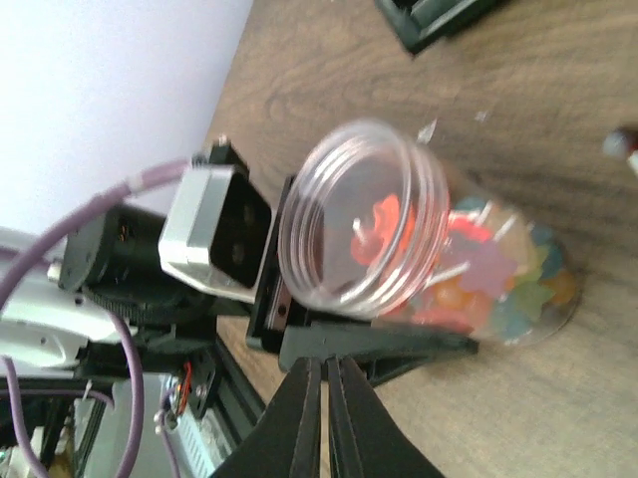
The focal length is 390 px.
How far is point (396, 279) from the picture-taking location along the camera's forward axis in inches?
4.65

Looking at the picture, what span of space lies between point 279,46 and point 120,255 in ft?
1.36

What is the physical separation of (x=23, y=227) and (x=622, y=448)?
763 millimetres

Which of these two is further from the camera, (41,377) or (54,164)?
(41,377)

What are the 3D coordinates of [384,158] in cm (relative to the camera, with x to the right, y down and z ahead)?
(2.2, -2.7, 12.9)

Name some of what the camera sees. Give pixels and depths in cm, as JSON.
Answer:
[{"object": "cup", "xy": [364, 214], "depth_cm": 13.3}]

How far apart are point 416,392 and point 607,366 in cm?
10.0

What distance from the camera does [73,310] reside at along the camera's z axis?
0.25 meters

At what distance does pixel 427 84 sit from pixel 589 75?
110 millimetres

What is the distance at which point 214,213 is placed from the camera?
14.5cm

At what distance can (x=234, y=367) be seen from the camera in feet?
1.31

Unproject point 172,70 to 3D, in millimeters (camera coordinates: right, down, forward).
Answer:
(-251, -294, 672)

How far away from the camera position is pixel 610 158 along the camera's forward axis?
177 millimetres

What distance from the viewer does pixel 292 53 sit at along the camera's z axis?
0.48 meters

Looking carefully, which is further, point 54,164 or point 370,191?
point 54,164

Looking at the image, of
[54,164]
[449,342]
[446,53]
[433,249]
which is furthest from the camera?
[54,164]

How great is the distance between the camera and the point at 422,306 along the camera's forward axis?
148 millimetres

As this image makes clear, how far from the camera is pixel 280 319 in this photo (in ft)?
0.64
